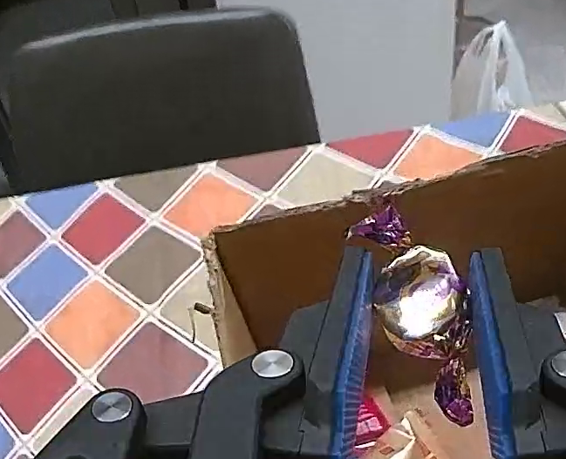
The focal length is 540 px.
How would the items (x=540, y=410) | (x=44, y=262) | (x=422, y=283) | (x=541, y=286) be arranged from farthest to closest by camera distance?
(x=44, y=262) > (x=541, y=286) > (x=422, y=283) > (x=540, y=410)

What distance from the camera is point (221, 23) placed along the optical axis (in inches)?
21.06

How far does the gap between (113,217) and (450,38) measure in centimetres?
109.5

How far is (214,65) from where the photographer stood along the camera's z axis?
0.551 meters

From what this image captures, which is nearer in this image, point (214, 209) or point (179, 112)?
point (214, 209)

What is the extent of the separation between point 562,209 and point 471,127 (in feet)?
0.778

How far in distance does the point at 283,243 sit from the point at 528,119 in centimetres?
36.1

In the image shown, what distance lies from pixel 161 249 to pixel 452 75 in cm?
114.9

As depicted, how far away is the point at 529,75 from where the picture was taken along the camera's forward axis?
1769mm

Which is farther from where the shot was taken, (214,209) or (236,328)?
(214,209)

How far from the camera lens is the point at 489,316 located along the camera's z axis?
91 mm

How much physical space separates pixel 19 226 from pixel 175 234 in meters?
0.181

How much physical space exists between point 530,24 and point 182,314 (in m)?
2.194

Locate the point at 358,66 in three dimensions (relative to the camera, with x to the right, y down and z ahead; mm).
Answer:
(186, -415, 1318)

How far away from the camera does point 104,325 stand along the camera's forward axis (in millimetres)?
414

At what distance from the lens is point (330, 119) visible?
56.20 inches

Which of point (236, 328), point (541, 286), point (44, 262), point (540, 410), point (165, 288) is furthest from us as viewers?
point (44, 262)

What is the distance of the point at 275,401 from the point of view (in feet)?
0.262

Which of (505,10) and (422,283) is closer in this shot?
(422,283)

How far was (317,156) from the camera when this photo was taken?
1.677ft

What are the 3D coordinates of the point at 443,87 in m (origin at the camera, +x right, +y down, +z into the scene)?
(0.438, -0.389, 1.391)

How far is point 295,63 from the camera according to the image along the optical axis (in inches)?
21.30

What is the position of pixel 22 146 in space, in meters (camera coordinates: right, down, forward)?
(-0.322, -0.082, 0.594)
